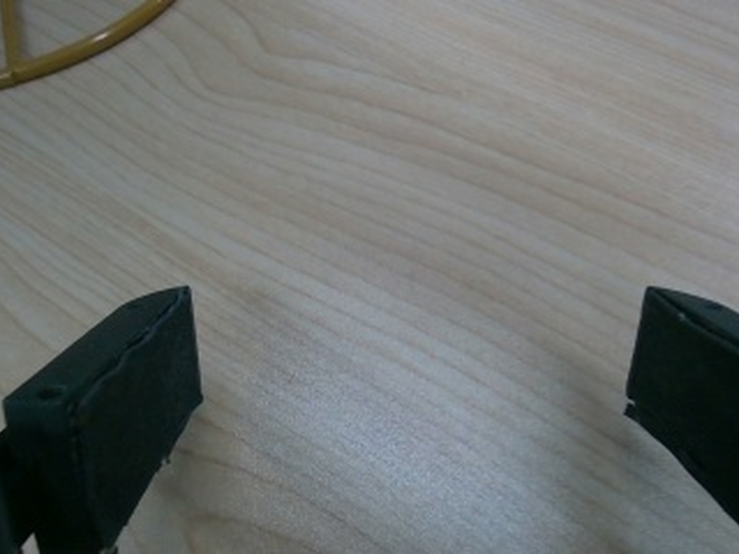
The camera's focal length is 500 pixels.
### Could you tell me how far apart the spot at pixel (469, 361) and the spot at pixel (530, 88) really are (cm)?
9.4 cm.

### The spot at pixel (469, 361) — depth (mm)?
112 mm.

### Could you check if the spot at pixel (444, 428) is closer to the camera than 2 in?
Nope.

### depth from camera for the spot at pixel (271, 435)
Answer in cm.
10.4 cm.

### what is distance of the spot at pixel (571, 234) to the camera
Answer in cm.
12.9 cm.

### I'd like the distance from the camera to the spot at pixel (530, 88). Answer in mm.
157 mm.

